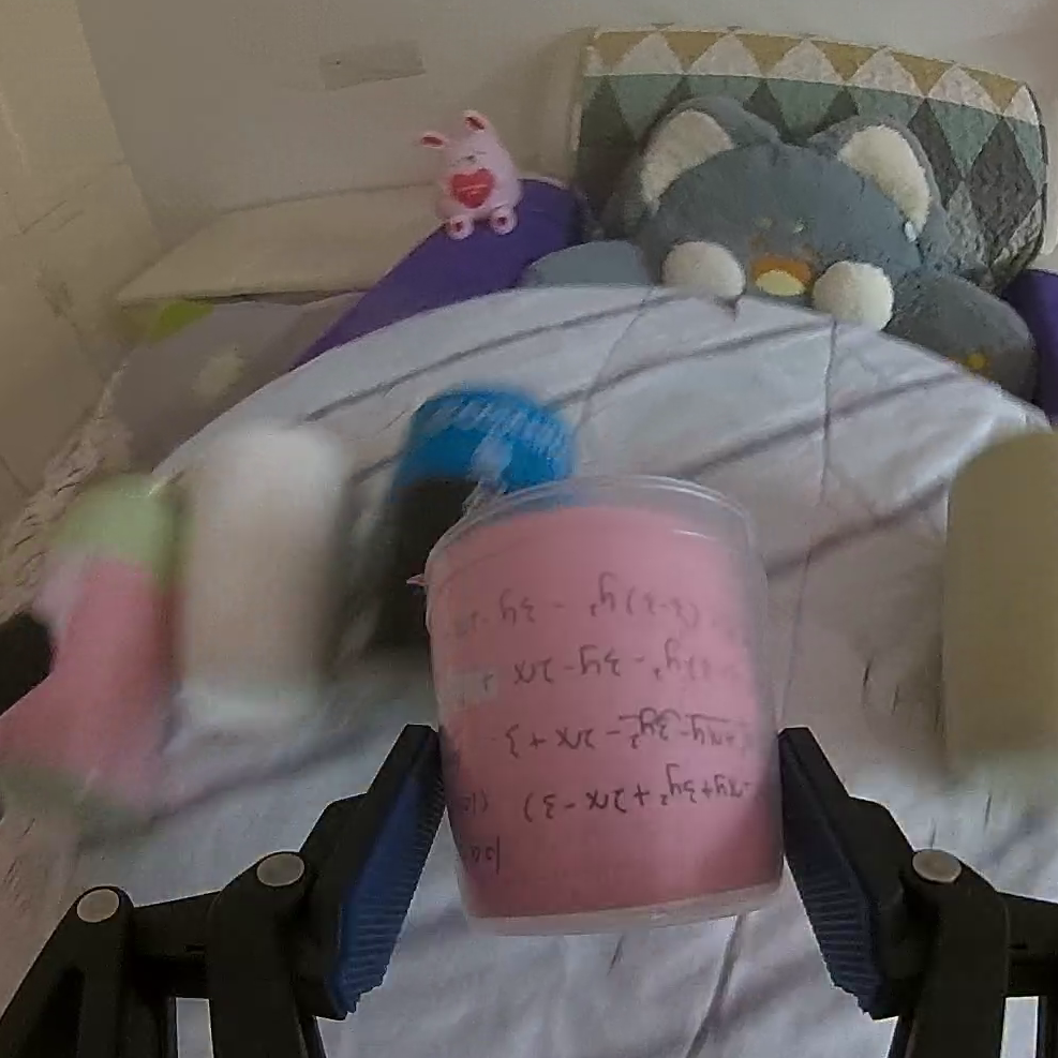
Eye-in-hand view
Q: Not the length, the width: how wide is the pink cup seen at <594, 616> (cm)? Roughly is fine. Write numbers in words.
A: Five centimetres.
